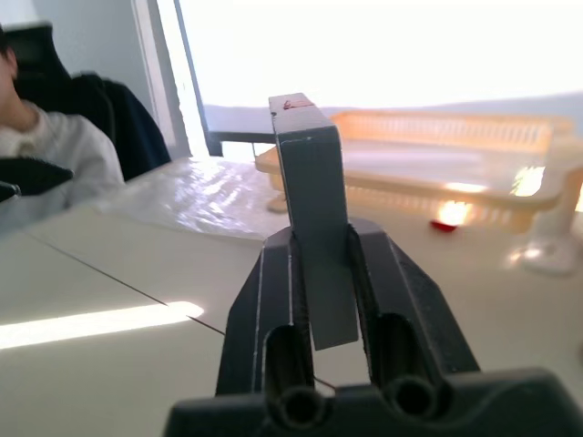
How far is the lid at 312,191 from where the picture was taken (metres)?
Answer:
0.092 m.
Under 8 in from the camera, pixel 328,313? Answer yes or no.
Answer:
Yes.
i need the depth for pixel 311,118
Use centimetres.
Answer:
10.1 cm.
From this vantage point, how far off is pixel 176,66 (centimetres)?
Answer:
104.1 cm.
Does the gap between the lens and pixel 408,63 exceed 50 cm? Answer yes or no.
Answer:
Yes.
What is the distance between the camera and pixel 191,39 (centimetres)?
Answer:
103.9 cm.
